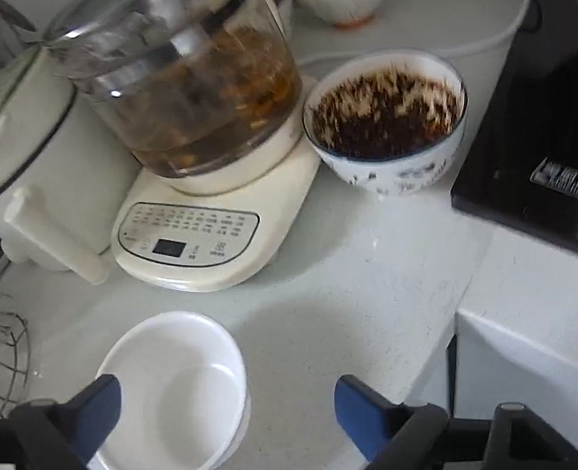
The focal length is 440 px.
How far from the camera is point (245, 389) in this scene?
233mm

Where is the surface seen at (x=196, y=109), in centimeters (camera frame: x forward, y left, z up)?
(28.7, 6.0, 8.6)

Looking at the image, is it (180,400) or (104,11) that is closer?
(104,11)

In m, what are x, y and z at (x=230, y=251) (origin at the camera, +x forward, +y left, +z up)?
(0.311, 0.041, -0.012)

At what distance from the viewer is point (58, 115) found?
334mm

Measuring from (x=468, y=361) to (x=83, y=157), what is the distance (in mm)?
359

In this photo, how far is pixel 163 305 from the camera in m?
0.35

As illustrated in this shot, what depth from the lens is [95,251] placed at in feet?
1.25

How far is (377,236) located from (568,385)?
0.568 ft

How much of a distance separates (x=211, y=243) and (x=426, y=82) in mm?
210

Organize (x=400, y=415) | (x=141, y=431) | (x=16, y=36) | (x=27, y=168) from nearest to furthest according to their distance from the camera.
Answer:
(x=400, y=415) < (x=141, y=431) < (x=27, y=168) < (x=16, y=36)

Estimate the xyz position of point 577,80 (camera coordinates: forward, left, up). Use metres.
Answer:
(0.312, -0.257, 0.139)

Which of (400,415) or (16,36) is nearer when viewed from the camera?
(400,415)

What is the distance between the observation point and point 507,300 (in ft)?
0.84

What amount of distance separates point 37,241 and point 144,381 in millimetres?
141

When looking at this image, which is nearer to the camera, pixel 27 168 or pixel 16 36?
pixel 27 168

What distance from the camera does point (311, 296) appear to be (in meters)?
0.31

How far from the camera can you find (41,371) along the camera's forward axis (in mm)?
359

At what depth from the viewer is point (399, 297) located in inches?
11.22

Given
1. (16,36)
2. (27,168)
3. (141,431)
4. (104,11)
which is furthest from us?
(16,36)

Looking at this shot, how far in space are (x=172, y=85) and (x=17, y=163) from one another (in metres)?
0.16

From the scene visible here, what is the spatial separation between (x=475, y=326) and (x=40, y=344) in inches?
15.33

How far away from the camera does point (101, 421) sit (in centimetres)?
10.5
